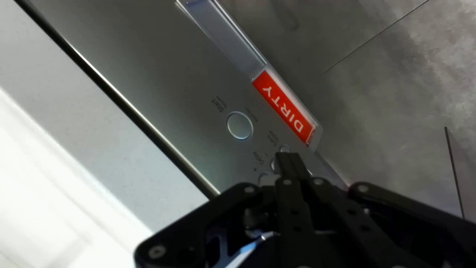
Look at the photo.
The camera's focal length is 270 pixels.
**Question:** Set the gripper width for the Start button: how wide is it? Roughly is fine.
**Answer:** 2 cm, roughly.

